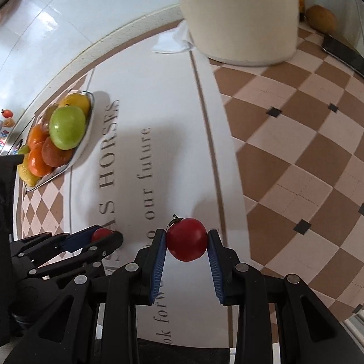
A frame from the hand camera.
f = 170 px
- Along the viewing direction, how far away is the white tissue at pixel column 172, row 42?
A: 14.1 inches
B: 8.7 inches
- B: 8.7 inches
- Find the depth of the stem at pixel column 176, row 219.
A: 3.0 inches
B: 5.2 inches
- B: 5.2 inches
- How far from the camera would you say point column 50, row 239 is?
A: 5.5 inches
B: 3.3 inches
- A: 5.5 inches
- How far off is point column 80, row 166 from whoever took this picture?
A: 9.4 inches
B: 19.2 inches
C: 4.6 inches
- A: 9.4 inches
- Point column 187, row 144 is how far from the camera?
A: 16.3 inches
B: 10.8 inches
C: 24.4 inches
D: 7.2 inches
- D: 7.2 inches
- Work out how far the white tissue at pixel column 172, row 42 is from point column 328, row 145.
A: 6.1 inches
B: 3.4 inches
C: 10.9 inches
D: 1.9 inches
- C: 10.9 inches
- What depth does the camera see point column 328, row 145 at?
A: 5.1 inches
B: 3.1 inches
C: 1.9 inches
D: 8.3 inches
- A: 5.1 inches
- Depth-wise, how much farther is point column 260, row 158 than point column 89, row 286?
A: 7.2 inches
B: 3.7 inches
- B: 3.7 inches
